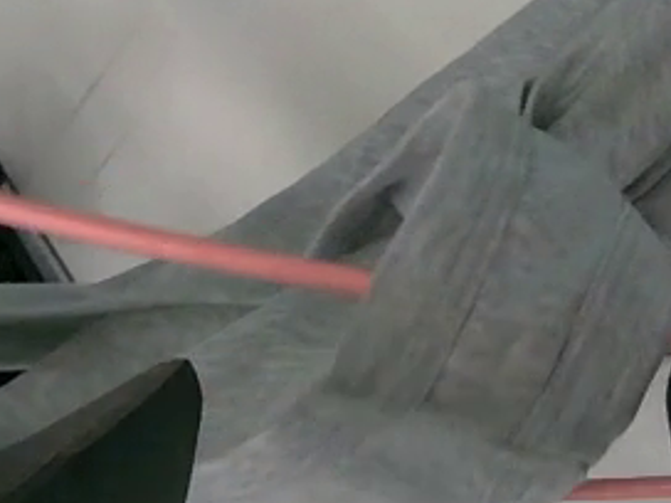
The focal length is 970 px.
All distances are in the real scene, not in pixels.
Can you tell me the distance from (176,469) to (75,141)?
0.357 m

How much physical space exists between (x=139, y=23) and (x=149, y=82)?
0.117 ft

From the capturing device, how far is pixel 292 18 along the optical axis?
1.345ft

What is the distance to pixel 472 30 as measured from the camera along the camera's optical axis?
0.353 meters

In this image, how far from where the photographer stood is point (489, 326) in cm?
15.0

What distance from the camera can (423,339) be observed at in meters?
0.151

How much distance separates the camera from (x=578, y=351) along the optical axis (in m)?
0.152

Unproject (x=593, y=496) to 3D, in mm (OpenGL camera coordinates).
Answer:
(75, -71, -271)

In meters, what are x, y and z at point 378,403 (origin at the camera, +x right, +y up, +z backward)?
(0.007, -0.025, -0.155)

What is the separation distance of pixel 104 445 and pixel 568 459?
8.1cm

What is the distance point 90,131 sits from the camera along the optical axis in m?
0.471

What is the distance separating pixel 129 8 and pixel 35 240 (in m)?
0.120

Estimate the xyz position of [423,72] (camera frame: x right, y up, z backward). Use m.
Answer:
(0.033, 0.067, -0.361)

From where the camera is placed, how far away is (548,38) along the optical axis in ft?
0.915

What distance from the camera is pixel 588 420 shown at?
157mm

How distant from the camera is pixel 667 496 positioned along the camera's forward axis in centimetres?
26.6
